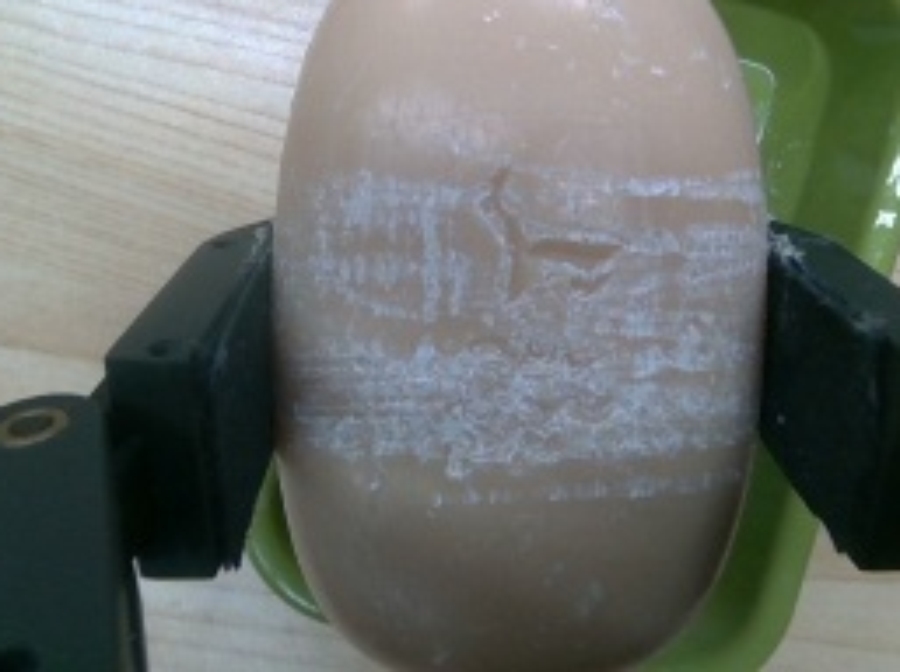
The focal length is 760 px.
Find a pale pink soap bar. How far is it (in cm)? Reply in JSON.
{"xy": [516, 267], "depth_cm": 6.9}
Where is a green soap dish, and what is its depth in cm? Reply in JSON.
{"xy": [849, 26], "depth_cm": 13.1}
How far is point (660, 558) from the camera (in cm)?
7.6
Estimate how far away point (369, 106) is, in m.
0.069
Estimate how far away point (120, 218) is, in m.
0.153
